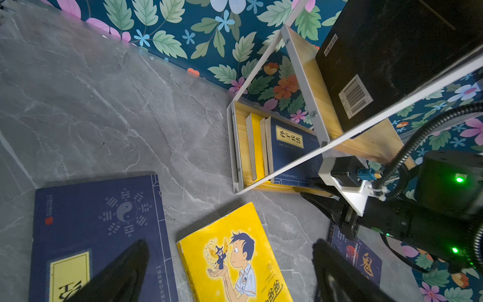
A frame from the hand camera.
1. If you ran a tape measure from the lens to each object, which of the yellow label seen at (71, 268) or the yellow cartoon book seen at (232, 269) would give the larger reading?
the yellow cartoon book
2. Answer true or false: in the wrist camera view, the gripper is to the right of the navy book seen at (91, 218).
true
3. If a cloth is pulled across the picture starting from the left edge, which gets covered first: the yellow label seen at (71, 268) or the yellow cartoon book seen at (232, 269)?
the yellow label
4. After exchanging the two side halves of this picture, would the left half contain the navy book seen at (91, 218)?
no
5. Which way should I push the yellow label seen at (71, 268) to get it farther from the yellow cartoon book seen at (232, 269): left or right, from the camera's view?
left
6. Would a student be correct in claiming the camera is closer to the yellow label seen at (71, 268) than to the yellow cartoon book seen at (232, 269)?
yes
